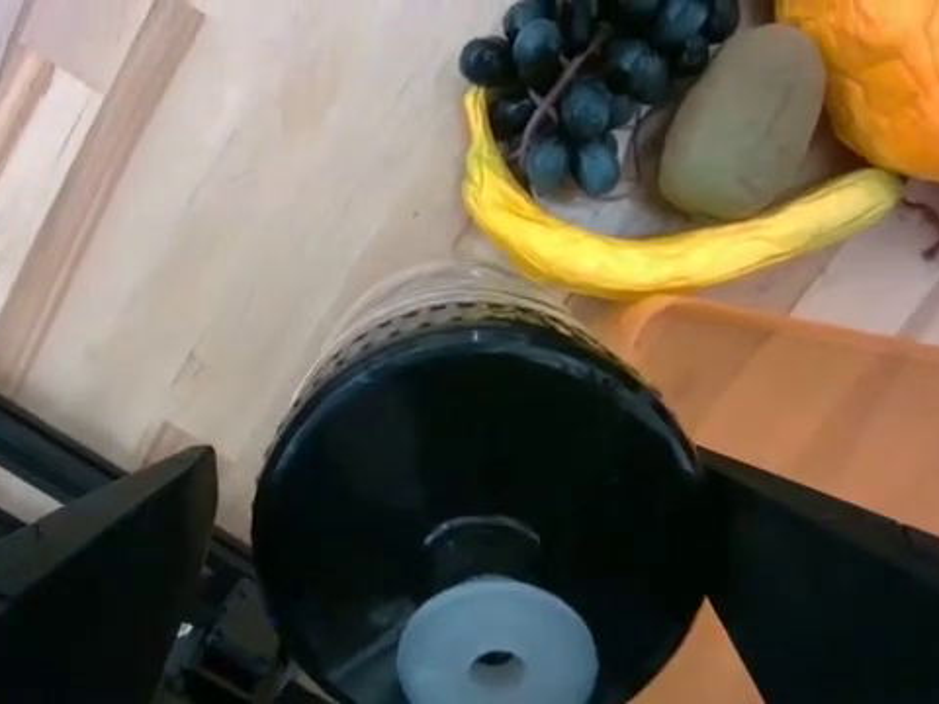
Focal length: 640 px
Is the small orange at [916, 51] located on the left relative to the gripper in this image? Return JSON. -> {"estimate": false}
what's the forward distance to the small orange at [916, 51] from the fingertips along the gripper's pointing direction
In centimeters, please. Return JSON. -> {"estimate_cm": 13.9}
